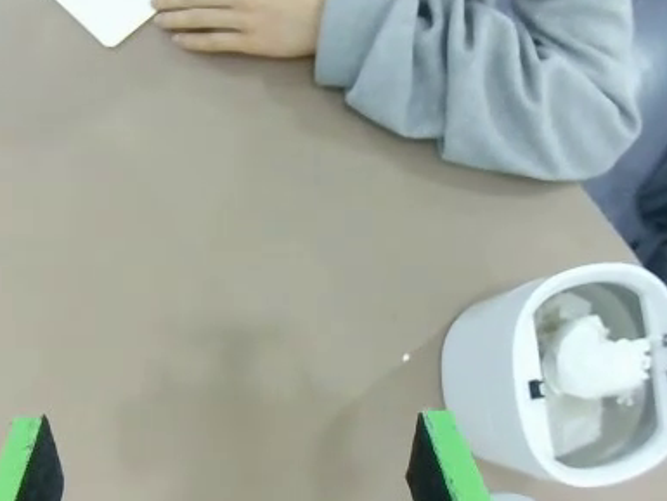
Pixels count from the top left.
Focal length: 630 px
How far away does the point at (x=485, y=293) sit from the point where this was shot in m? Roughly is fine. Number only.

0.49

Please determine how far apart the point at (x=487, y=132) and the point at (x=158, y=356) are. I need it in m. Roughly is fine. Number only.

0.30

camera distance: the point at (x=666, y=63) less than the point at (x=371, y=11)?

No.

